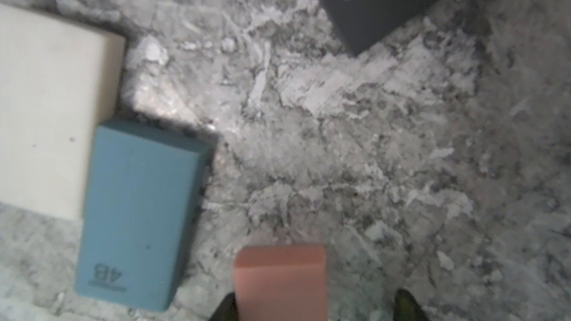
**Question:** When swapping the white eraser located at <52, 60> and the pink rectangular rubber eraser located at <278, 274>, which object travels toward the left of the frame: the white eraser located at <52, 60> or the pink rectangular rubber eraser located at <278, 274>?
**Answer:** The pink rectangular rubber eraser.

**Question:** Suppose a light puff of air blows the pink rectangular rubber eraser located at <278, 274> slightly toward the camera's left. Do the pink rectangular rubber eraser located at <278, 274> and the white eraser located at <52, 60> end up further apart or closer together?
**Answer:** Closer together.

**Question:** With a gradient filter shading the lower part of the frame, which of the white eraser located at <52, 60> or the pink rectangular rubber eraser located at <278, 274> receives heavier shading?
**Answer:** The pink rectangular rubber eraser.

